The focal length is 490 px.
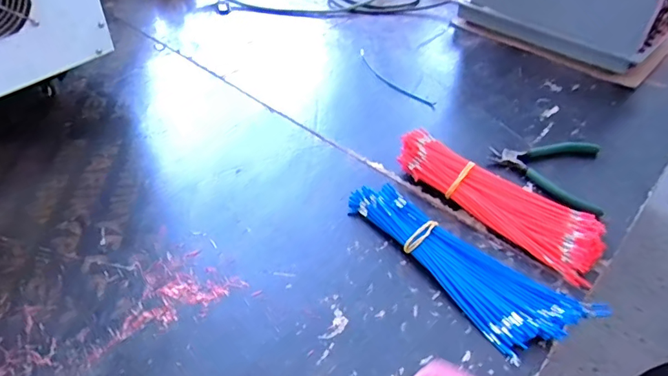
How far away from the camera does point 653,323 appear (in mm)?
1082

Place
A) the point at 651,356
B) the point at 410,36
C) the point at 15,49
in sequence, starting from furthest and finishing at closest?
the point at 651,356 > the point at 410,36 > the point at 15,49

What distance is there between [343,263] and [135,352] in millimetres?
214

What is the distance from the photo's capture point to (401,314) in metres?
0.47

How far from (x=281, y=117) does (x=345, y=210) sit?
20.2 cm

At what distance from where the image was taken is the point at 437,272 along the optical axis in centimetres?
49.3

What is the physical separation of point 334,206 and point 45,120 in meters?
0.45

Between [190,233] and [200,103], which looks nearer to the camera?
[190,233]

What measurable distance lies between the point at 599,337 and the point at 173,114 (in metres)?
0.98

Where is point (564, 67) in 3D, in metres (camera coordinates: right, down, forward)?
(0.392, -0.205, 0.829)

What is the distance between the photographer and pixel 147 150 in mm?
643

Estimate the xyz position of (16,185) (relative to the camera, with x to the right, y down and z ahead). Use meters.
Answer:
(-0.389, -0.004, 0.597)

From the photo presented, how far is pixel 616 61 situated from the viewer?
31.51 inches

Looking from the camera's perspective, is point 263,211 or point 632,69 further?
point 632,69

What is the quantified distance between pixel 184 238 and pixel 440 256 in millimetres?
277

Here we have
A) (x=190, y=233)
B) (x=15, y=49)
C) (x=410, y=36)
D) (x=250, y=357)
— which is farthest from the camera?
(x=410, y=36)

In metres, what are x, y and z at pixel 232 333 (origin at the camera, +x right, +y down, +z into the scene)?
(-0.094, 0.135, 0.452)

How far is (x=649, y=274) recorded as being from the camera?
1154 millimetres

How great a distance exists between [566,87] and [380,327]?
0.56 meters

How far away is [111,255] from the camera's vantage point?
51.7cm

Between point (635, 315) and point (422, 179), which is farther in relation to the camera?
point (635, 315)

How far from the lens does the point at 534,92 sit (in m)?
0.78

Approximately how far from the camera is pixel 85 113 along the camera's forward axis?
0.70 metres
